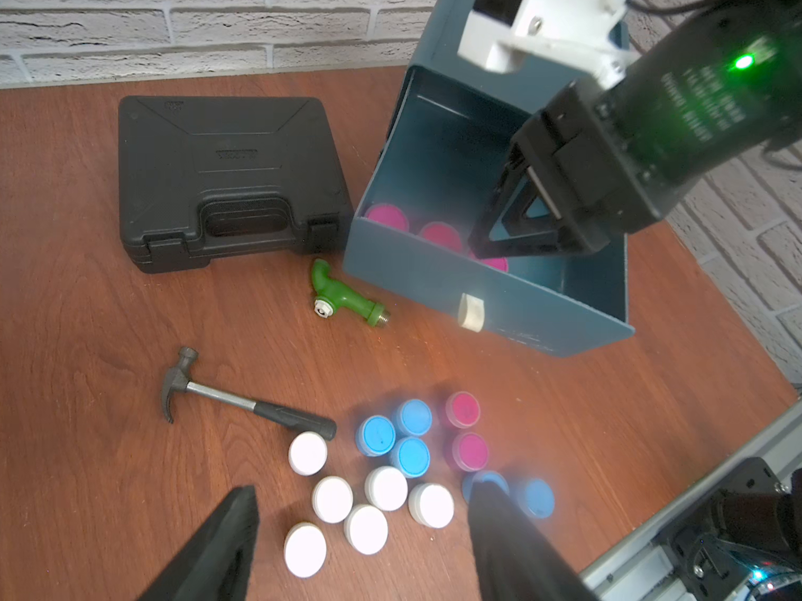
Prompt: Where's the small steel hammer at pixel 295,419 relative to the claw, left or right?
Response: Left

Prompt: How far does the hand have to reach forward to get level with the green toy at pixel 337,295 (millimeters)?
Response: 291mm

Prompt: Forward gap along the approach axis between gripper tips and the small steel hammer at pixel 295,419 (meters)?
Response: 0.196m

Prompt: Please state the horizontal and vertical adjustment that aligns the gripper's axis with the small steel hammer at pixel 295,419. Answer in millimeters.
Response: 70mm left; 171mm down

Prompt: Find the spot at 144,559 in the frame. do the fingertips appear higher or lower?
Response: Higher

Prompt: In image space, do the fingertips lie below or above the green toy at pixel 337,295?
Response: Below

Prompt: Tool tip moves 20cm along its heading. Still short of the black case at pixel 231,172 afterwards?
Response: Yep

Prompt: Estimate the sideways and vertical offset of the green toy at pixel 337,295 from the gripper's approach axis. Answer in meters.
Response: 0.032m left; 0.093m down

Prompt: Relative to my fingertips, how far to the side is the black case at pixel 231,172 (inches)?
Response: 5.7in left

